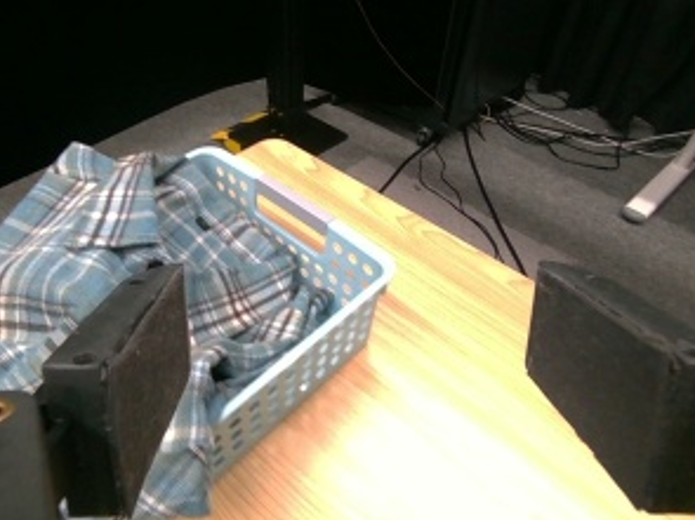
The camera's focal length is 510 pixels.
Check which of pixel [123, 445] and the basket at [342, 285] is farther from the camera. The basket at [342, 285].
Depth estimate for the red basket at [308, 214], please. There isn't a red basket in this view.
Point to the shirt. [48, 269]
